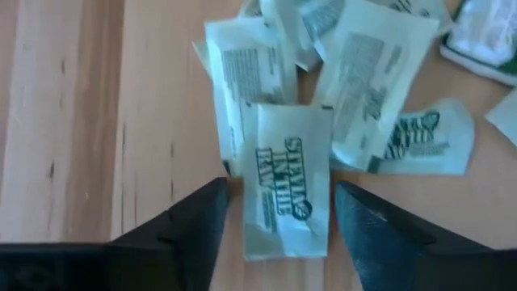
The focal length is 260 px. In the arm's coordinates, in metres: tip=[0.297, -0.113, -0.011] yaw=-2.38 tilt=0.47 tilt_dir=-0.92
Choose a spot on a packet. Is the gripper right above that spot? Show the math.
Packet: at (287, 129)
Spot straight below the gripper: (284, 193)
Gap right in the image: about 0.000 m
Gap up in the image: about 0.025 m
Image right, in the arm's axes = (cos(yaw), sin(yaw)) = (cos(-2.38), sin(-2.38)) = (-0.724, -0.690)
Image up, in the arm's axes = (-sin(yaw), cos(yaw)) = (0.690, -0.724)
Move = gap right * image right + gap up * image up = 0.000 * (-0.724, -0.690) + 0.025 * (0.690, -0.724) = (0.017, -0.018) m
Target = tip + move = (0.297, -0.113) + (0.017, -0.018) = (0.314, -0.131) m
Length of the move = sqrt(0.017^2 + (-0.018)^2) = 0.025 m
Lined up (within 0.02 m)? 0.025 >= 0.02, so no
